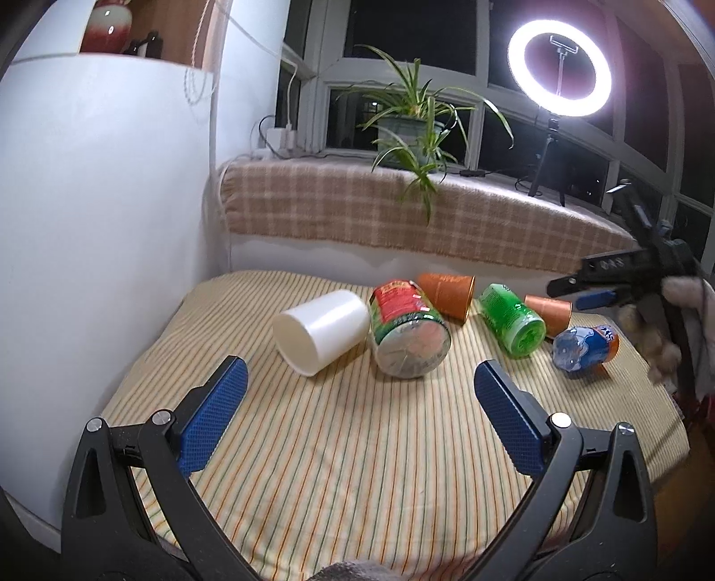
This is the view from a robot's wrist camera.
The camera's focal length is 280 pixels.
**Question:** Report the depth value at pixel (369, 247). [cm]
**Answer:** 49.9 centimetres

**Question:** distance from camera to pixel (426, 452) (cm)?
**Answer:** 21.5 centimetres

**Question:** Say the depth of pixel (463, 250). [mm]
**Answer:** 478 millimetres

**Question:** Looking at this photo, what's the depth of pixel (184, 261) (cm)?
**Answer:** 42.1 centimetres

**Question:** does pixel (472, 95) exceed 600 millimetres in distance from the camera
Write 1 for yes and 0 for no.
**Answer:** 1

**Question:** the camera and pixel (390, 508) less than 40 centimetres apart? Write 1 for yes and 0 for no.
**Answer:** 1

